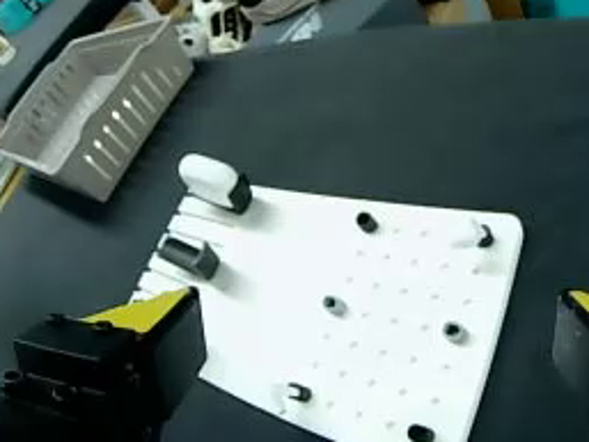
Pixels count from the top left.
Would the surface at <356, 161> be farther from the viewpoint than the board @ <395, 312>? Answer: yes
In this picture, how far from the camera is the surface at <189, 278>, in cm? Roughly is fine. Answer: 39 cm.
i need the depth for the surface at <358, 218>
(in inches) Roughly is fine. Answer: It's 12 in away.
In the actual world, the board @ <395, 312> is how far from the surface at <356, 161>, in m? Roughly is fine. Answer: The distance is about 0.14 m.
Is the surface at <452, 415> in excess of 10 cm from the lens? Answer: yes
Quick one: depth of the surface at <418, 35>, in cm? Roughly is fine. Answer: Somewhere near 41 cm.
